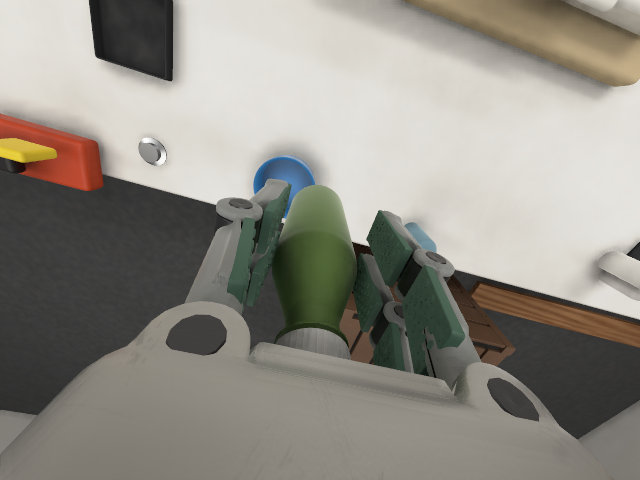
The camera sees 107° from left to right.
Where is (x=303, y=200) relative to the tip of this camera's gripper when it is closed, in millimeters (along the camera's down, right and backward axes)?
(-36, -15, -57)

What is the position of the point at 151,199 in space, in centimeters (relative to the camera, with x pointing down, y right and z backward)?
(-23.3, -97.1, -136.0)

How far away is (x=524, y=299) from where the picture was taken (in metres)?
1.609

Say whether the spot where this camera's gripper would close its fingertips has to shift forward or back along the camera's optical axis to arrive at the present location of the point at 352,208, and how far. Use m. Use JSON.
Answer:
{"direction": "forward", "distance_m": 0.422}

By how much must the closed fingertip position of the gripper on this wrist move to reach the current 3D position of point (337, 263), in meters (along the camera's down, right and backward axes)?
(0.007, 0.007, 0.009)

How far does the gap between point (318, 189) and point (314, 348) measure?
0.153 meters

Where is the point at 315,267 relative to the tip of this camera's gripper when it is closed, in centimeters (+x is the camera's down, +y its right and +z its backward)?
(0.9, -0.4, 1.6)

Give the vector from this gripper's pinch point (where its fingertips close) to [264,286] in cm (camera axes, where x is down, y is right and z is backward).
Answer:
(31.8, -38.7, -150.6)

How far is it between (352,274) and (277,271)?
4.1cm

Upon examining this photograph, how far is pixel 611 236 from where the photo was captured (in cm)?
57.6

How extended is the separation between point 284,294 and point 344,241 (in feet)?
0.151

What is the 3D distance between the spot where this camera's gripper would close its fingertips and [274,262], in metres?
0.029

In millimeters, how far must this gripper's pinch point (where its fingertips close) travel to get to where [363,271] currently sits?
27

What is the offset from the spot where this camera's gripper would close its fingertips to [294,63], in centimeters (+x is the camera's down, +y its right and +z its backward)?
(-32.4, -4.8, -29.8)

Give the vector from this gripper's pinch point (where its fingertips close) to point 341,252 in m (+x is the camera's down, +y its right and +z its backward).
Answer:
(0.002, 0.010, 0.002)

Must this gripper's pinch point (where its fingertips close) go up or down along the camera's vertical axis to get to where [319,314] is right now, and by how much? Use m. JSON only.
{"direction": "down", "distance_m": 0.025}

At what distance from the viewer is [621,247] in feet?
1.933

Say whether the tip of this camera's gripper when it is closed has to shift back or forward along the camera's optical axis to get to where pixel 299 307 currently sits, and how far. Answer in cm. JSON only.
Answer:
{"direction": "back", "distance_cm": 2.9}

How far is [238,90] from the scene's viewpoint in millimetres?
447

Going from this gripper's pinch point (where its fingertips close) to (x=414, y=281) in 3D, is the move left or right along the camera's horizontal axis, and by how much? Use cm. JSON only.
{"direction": "right", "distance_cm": 3.4}
